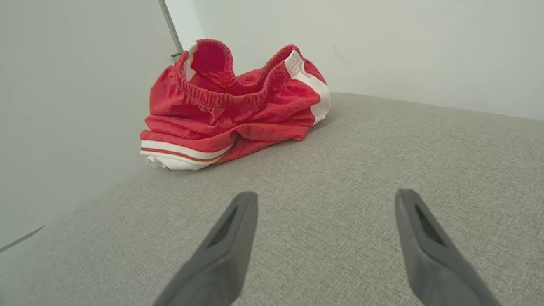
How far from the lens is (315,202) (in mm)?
286

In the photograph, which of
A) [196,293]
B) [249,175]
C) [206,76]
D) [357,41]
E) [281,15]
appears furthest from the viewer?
[281,15]

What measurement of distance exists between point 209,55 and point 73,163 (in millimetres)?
742

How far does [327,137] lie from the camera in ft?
1.289

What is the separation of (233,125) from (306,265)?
0.202m

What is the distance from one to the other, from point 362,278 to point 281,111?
23.5 centimetres

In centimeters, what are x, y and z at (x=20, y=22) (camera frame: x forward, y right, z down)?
(89.1, -55.3, -28.7)

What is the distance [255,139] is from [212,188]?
0.240 feet

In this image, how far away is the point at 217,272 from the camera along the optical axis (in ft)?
0.269

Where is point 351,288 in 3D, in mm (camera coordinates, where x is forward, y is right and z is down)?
(198, 48, 82)

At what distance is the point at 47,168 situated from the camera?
96.6 centimetres

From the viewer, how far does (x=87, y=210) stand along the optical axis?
0.448 m

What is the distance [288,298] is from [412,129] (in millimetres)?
234

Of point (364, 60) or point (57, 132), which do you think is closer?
point (364, 60)

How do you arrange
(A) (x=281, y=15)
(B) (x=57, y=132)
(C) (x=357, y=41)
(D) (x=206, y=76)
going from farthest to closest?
(B) (x=57, y=132) > (A) (x=281, y=15) > (C) (x=357, y=41) > (D) (x=206, y=76)

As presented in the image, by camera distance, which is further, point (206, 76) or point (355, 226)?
point (206, 76)

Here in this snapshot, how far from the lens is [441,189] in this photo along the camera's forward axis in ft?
0.806

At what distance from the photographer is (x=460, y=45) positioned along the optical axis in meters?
0.527

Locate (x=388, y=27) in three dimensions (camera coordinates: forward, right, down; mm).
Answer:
(622, 211, -228)

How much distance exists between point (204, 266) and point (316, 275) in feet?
0.500

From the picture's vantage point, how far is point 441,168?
0.886 feet

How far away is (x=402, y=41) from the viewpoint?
1.999 ft

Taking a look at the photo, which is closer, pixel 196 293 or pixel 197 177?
pixel 196 293
